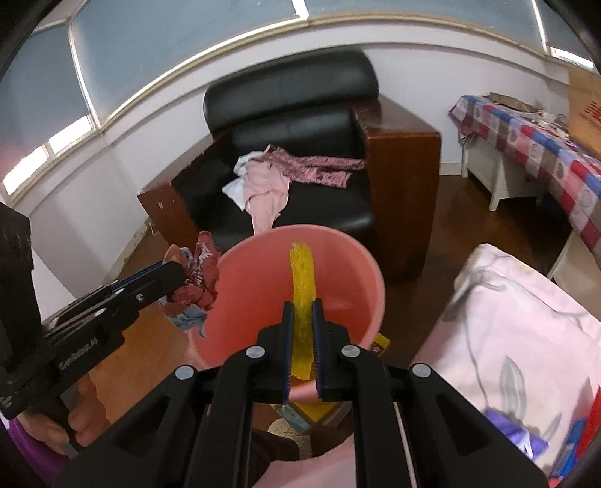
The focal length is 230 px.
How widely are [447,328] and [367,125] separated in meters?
0.494

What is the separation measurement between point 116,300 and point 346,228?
1.811ft

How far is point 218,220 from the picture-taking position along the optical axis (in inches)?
27.67

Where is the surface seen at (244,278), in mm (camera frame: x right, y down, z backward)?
(-83, 45, -329)

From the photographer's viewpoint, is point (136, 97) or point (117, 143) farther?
point (117, 143)

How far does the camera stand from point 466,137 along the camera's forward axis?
0.952 m

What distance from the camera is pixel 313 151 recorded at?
2.945 feet

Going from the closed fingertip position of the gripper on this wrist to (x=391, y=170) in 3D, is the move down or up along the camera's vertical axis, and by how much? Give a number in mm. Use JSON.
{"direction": "up", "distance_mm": 215}

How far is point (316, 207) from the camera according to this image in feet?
2.052

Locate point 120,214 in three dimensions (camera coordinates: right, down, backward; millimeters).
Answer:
(-1403, -254, -1373)

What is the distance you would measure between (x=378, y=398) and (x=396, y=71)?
4.268 feet

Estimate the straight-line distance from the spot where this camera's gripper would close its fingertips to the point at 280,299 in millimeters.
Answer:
253

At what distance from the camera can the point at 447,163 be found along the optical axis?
1.151 meters

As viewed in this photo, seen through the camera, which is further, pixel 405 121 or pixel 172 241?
pixel 172 241

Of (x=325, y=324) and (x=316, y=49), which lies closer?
(x=325, y=324)

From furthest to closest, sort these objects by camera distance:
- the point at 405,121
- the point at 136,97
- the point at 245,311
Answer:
the point at 136,97, the point at 405,121, the point at 245,311

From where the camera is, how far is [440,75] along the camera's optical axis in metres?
0.788

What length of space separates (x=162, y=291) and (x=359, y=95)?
990mm

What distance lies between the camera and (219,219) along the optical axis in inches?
27.70

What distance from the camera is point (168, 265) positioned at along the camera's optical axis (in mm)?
135

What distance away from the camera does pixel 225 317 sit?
301 millimetres

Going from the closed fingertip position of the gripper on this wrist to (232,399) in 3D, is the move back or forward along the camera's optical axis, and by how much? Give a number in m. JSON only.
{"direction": "back", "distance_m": 0.074}

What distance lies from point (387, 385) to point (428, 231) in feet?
2.095

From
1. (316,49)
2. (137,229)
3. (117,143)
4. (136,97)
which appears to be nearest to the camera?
(316,49)

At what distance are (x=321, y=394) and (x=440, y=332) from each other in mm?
235

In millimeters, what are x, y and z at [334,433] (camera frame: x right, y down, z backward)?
(88, 503, -475)

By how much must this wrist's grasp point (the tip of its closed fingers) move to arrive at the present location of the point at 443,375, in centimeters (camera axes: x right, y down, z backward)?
(13.2, 8.3, -3.3)
